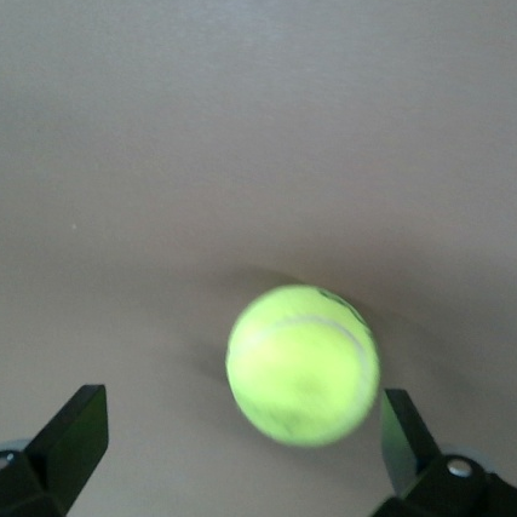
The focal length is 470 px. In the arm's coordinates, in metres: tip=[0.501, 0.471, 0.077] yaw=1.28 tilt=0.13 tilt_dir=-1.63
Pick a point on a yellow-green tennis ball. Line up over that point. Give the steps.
Yellow-green tennis ball: at (302, 362)
Going straight down, the gripper lands at: (261, 362)
Offset right in the image ≈ 0.017 m
Offset up in the image ≈ 0.001 m
Image right, in the arm's axes = (cos(yaw), sin(yaw)) = (cos(1.28), sin(1.28)) = (0.287, 0.958)
Image up, in the arm's axes = (-sin(yaw), cos(yaw)) = (-0.958, 0.287)
Move = offset right × image right + offset up × image up = 0.017 × (0.287, 0.958) + 0.001 × (-0.958, 0.287) = (0.004, 0.017) m
Target = tip + move = (0.501, 0.471) + (0.004, 0.017) = (0.505, 0.488) m
Distance to move = √(0.004² + 0.017²) = 0.017 m
Lined up before moving (within 0.02 m)? 0.017 < 0.02, so yes
